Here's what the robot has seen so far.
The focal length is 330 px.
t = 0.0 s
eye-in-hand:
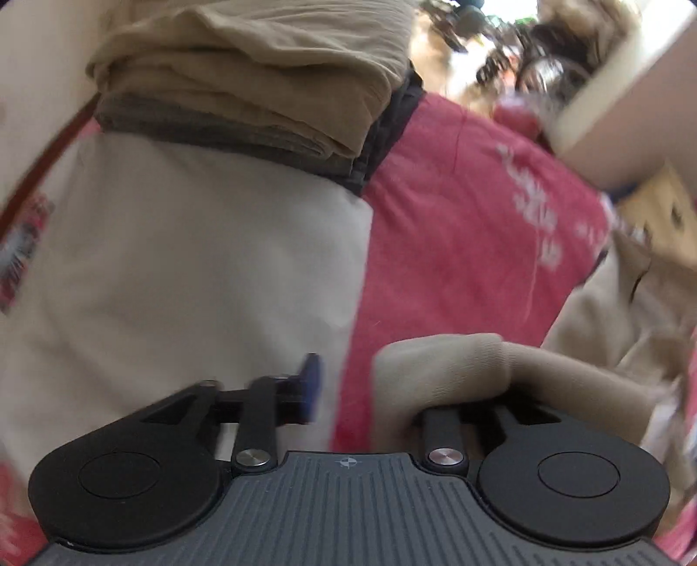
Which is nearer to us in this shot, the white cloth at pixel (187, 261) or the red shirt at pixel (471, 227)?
Between the white cloth at pixel (187, 261) and the red shirt at pixel (471, 227), the one closer to the camera is the white cloth.
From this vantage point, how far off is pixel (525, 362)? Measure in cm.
In camera coordinates, pixel (525, 362) has a depth of 8.7cm.
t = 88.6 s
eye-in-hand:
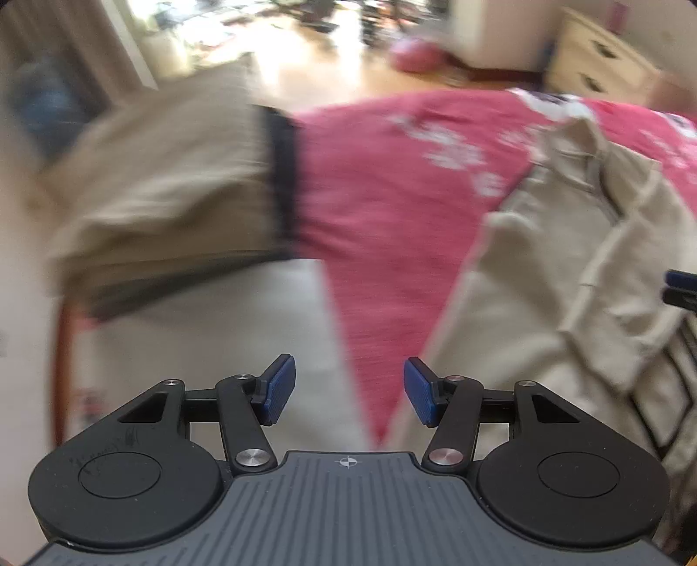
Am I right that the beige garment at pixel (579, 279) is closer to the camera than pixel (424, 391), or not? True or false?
false
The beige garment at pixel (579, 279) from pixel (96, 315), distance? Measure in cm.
Going straight from the beige garment at pixel (579, 279) to pixel (96, 315) covers 51.3cm.
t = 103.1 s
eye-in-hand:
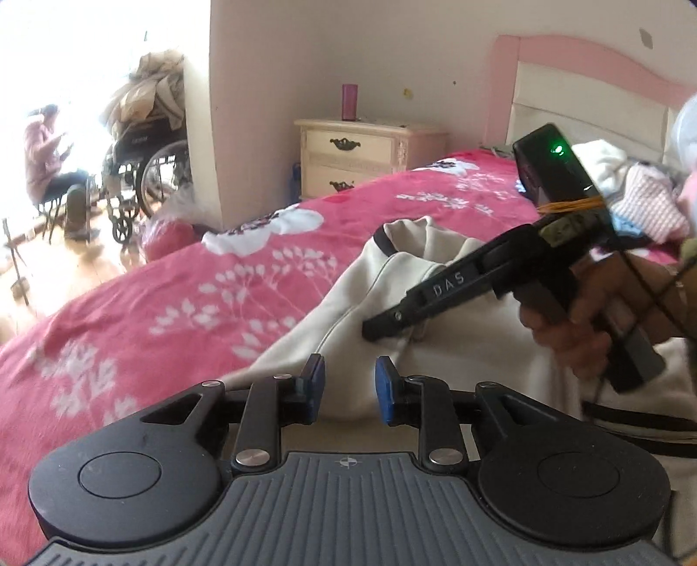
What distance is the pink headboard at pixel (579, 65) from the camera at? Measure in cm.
The estimated depth of the pink headboard at pixel (579, 65) from the camera is 77.7cm.
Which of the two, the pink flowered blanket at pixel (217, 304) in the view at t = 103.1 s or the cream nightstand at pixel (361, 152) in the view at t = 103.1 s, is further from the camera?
Measured from the camera, the farther of the pink flowered blanket at pixel (217, 304) in the view at t = 103.1 s and the cream nightstand at pixel (361, 152) in the view at t = 103.1 s is the cream nightstand.
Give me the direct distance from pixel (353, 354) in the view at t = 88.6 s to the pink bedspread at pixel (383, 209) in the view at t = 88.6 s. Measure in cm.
The distance of pixel (353, 354) in the view at t = 88.6 s from the pink bedspread at pixel (383, 209) in the view at t = 88.6 s is about 16.3cm.
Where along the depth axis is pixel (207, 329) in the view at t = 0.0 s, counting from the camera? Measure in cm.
The distance between the lens and pixel (207, 329) in the view at t = 0.0 s is 17.1cm.
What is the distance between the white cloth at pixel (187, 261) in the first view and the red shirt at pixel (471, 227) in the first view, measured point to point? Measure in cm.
The red shirt at pixel (471, 227) in the first view lies at a distance from the white cloth at pixel (187, 261) in the first view of about 27.3cm.
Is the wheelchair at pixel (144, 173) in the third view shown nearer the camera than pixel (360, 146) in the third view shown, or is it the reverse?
Between pixel (360, 146) in the third view shown and the wheelchair at pixel (144, 173) in the third view shown, the nearer to the camera turns out to be pixel (360, 146) in the third view shown.
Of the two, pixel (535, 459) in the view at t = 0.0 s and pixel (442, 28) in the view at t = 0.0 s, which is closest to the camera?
Between pixel (442, 28) in the view at t = 0.0 s and pixel (535, 459) in the view at t = 0.0 s, the nearer to the camera turns out to be pixel (535, 459) in the view at t = 0.0 s.
